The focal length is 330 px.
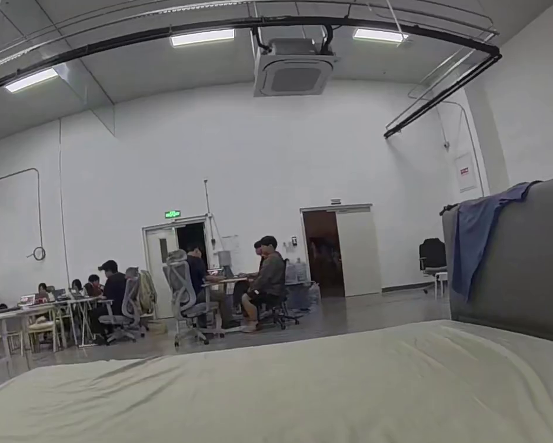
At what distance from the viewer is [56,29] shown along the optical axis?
4046mm

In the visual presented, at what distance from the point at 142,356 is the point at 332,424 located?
3611 millimetres

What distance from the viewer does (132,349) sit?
3880mm

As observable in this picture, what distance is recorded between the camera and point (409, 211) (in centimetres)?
794.4

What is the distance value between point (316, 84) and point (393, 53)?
377.1cm

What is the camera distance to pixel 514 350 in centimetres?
81.1

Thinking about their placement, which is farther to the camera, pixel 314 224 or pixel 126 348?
pixel 314 224

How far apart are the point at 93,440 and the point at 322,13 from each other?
21.126 ft

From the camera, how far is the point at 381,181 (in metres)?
7.971

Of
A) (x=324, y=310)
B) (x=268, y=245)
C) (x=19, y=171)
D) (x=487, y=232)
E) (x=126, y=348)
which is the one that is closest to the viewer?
(x=487, y=232)

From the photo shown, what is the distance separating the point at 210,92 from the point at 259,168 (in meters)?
2.298

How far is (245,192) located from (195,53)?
3.239 metres

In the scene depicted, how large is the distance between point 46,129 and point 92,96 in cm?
230.0

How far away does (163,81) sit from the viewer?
7235 mm

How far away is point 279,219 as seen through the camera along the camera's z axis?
7522 mm

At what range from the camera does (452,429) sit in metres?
0.464

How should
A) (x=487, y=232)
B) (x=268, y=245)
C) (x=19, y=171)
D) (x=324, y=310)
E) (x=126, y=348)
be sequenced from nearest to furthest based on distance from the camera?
1. (x=487, y=232)
2. (x=126, y=348)
3. (x=268, y=245)
4. (x=324, y=310)
5. (x=19, y=171)

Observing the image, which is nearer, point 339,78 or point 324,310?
point 324,310

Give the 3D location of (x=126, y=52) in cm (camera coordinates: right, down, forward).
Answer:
(-280.2, -354.3, 587.2)

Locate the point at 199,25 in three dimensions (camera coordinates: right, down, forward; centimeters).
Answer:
(-83.3, -242.8, 363.5)

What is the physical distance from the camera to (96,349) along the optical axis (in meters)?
4.075

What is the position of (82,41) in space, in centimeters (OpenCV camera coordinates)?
(-323.6, -343.3, 488.1)

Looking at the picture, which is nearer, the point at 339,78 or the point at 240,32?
the point at 240,32
